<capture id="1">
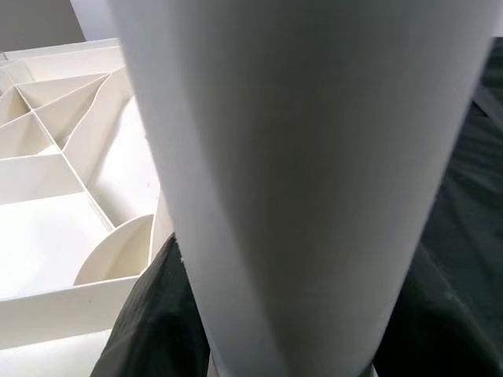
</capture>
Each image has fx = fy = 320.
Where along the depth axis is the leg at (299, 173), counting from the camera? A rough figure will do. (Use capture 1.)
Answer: 47 mm
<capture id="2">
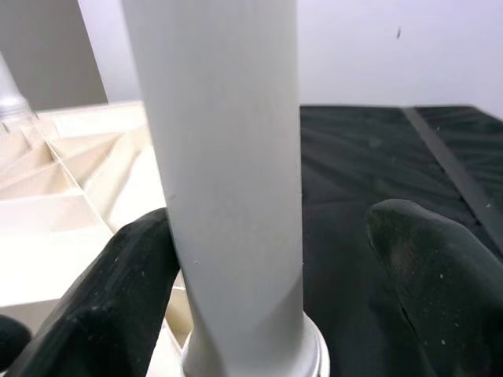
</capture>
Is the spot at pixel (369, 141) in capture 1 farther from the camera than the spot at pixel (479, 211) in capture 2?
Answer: No
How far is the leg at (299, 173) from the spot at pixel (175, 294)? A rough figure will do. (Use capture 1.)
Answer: 34 mm
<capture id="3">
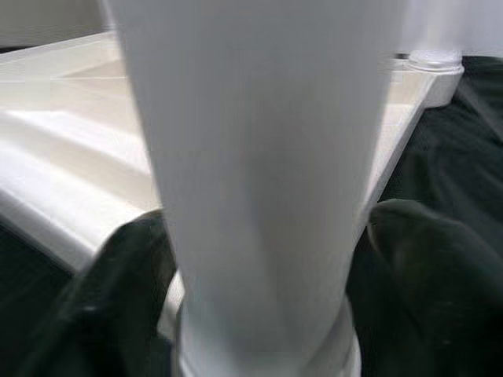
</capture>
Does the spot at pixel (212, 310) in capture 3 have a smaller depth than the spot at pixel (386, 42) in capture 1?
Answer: No
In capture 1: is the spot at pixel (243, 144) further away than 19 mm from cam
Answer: Yes
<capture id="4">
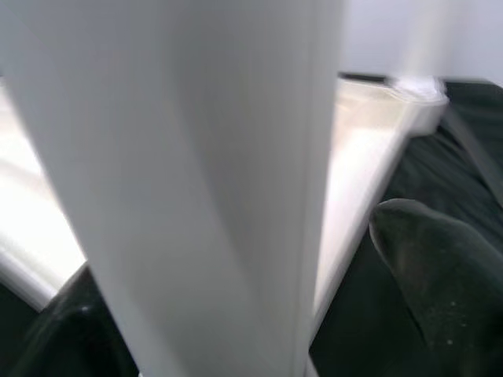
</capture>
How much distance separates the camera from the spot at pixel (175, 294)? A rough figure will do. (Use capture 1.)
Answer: 61 mm
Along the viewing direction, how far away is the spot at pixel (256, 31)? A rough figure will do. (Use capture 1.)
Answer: 39 mm
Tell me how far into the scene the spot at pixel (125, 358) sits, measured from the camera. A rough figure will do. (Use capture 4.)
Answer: 66 mm
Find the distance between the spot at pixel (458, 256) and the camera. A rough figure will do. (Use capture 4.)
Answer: 69 mm
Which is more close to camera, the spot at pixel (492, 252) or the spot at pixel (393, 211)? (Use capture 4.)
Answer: The spot at pixel (492, 252)
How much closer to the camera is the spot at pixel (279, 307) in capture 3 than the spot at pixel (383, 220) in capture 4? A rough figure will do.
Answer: 26 mm
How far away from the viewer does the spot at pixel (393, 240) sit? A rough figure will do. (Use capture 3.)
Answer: 84 mm
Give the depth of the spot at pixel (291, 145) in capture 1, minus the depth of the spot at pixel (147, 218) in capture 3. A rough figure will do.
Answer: -33 mm
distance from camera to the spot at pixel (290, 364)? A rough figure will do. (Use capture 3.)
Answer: 71 mm
